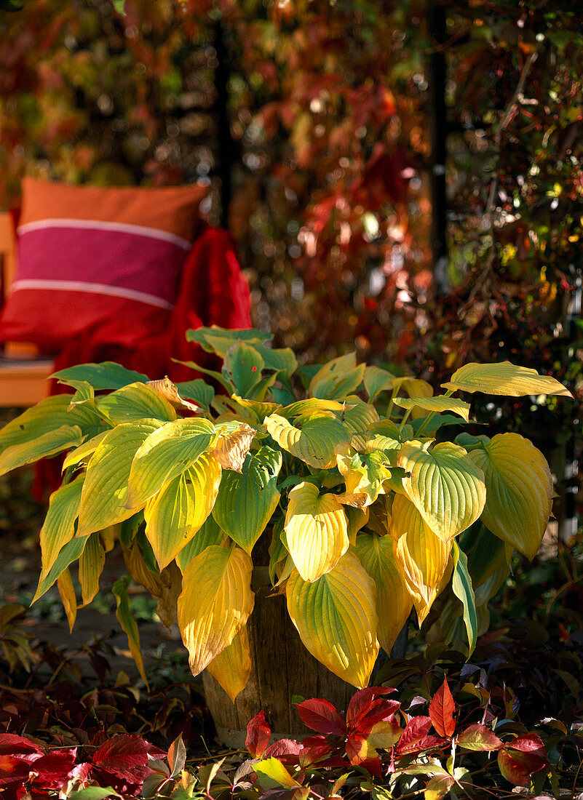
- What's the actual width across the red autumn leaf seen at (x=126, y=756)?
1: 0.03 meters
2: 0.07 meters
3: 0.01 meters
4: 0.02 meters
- 2
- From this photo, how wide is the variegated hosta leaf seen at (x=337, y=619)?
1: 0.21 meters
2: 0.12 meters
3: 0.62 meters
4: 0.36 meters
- 2
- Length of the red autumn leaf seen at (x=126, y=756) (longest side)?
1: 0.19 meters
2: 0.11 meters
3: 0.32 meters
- 2
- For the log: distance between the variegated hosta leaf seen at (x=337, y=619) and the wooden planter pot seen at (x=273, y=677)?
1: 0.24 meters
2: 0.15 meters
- 1
